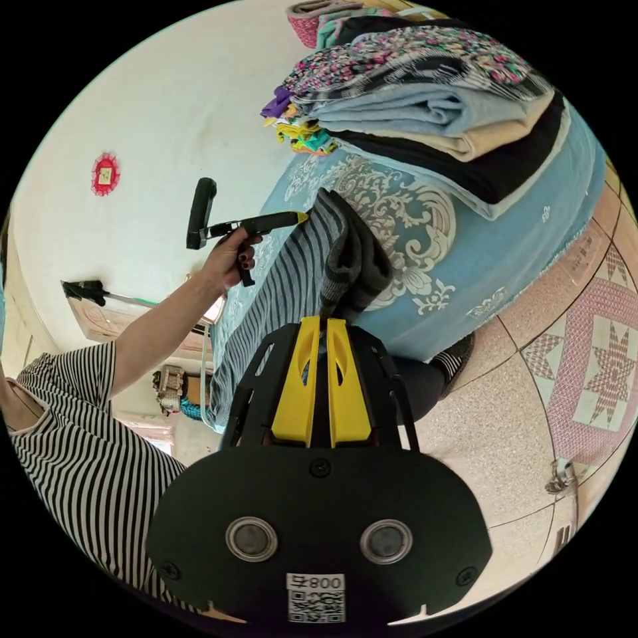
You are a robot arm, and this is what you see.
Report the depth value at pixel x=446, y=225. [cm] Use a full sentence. From the lens, pixel x=446, y=225 is about 18 centimeters away.
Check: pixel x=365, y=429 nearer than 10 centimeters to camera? yes
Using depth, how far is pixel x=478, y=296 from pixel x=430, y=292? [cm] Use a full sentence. The distance of pixel x=478, y=296 from pixel x=430, y=292 is about 12 centimeters.
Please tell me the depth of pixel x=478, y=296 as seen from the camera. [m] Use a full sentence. Seen from the camera, pixel x=478, y=296 lies at a depth of 0.24 meters.
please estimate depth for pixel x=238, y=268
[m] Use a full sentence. Pixel x=238, y=268 has a depth from the camera of 0.33 meters.
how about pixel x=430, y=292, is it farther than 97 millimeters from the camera yes
